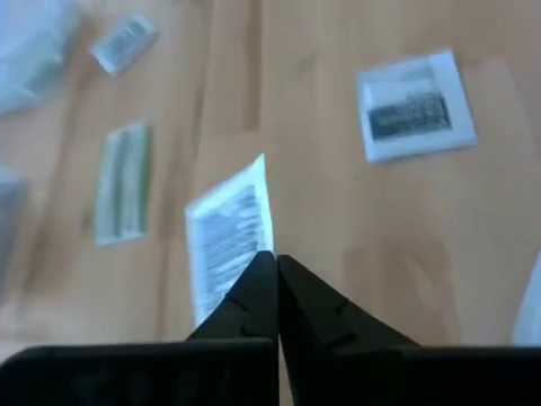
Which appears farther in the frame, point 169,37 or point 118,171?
point 169,37

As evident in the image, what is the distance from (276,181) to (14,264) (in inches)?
8.04

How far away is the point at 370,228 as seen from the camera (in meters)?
0.176

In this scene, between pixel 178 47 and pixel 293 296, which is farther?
pixel 178 47

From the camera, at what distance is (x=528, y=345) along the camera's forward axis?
0.453 feet

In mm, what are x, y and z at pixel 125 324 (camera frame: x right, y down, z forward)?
(-82, 68, 200)

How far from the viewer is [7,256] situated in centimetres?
25.7

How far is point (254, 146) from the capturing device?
0.219 m

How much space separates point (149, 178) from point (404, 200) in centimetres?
15.7

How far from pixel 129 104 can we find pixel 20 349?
0.609 feet

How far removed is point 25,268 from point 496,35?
12.70 inches

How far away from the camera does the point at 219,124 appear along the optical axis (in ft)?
0.773

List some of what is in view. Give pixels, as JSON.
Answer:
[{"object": "square packet", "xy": [229, 230]}]

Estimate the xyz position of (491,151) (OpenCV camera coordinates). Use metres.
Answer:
(0.100, -0.023, 0.171)

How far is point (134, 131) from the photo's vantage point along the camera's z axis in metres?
0.262

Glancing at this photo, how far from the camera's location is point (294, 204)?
0.194 metres

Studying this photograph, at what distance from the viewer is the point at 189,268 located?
0.658 feet

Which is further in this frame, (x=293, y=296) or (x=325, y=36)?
(x=325, y=36)
